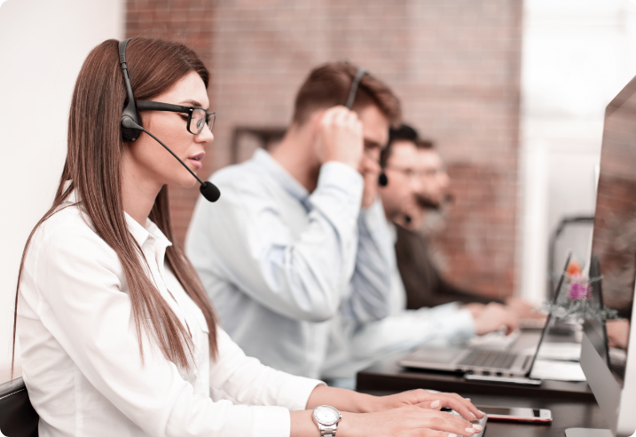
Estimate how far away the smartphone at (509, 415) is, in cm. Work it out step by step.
Edges: (478, 409), (551, 413)
Physical size across the line of sight ≈ 11.7 cm
Size in the image = √((551 − 478)² + (413 − 409)²) = 73 px
Focal length ≈ 1630 px
Distance = focal length × physical size / size in the image = 1630 × 11.7 / 73 = 261.2 cm
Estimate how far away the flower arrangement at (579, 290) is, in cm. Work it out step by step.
Edges: (543, 310), (616, 310)
Physical size across the line of sight ≈ 12.1 cm
Size in the image = 616 − 543 = 73 px
Distance = focal length × physical size / size in the image = 1630 × 12.1 / 73 = 270.2 cm
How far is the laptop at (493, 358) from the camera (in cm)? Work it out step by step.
Edges: (400, 364), (570, 257)
Physical size across the line of sight ≈ 36.3 cm
Size in the image = √((570 − 400)² + (364 − 257)²) = 201 px
Distance = focal length × physical size / size in the image = 1630 × 36.3 / 201 = 294.4 cm
